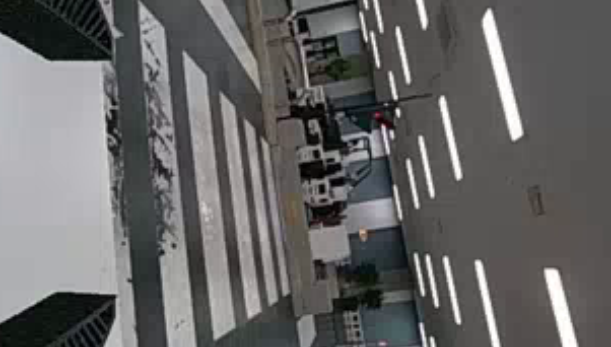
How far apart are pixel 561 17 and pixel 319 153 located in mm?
6728

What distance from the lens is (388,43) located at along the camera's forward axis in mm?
10756

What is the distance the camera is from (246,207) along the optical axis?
4631mm

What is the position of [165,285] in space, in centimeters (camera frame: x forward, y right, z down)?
(247.1, -80.4, 64.0)

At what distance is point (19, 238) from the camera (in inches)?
18.69

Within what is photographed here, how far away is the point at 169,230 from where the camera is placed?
8.717 ft

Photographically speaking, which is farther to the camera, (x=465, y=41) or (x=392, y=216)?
(x=392, y=216)

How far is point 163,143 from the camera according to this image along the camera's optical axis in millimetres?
2784

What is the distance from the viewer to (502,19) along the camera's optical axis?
4.126 m

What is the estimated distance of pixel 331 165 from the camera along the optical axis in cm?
1018.5

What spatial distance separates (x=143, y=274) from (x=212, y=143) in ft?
5.814

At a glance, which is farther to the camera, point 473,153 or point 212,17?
point 473,153

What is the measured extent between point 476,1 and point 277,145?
3.443 m

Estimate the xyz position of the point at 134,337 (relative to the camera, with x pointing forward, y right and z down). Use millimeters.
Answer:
(2067, -824, 794)

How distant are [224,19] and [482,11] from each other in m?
2.810

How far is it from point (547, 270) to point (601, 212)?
3.792 feet

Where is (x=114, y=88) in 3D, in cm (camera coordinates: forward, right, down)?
(227.7, -101.5, -45.3)

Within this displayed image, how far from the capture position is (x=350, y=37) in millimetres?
14524

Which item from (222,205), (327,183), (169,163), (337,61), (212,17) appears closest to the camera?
(169,163)

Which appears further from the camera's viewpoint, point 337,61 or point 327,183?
point 337,61

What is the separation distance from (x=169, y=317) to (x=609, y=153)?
2823mm

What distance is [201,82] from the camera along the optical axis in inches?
151.86

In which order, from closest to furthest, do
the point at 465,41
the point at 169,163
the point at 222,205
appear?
the point at 169,163 < the point at 222,205 < the point at 465,41
